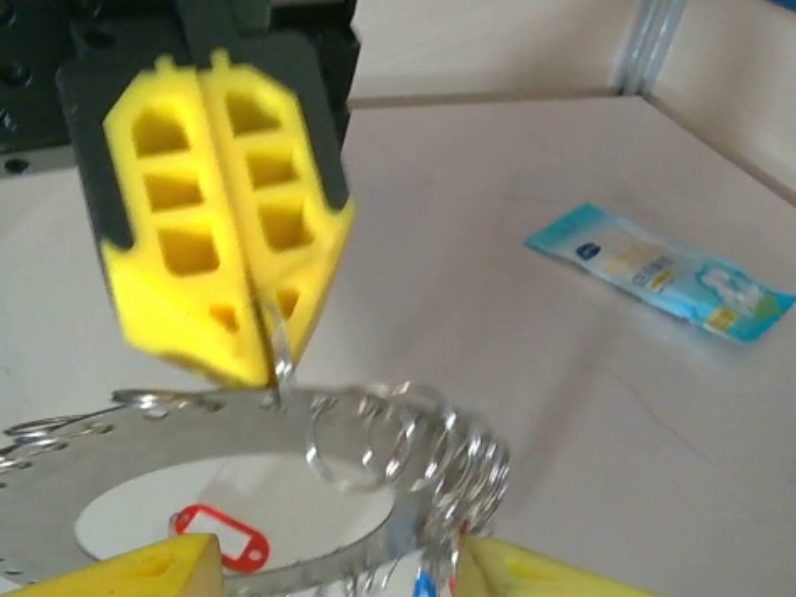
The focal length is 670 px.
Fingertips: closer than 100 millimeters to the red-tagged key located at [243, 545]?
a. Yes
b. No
b. No
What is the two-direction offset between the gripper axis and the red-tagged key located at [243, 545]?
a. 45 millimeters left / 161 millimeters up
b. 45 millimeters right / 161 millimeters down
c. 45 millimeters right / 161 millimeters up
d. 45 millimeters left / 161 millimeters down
d. 45 millimeters left / 161 millimeters down
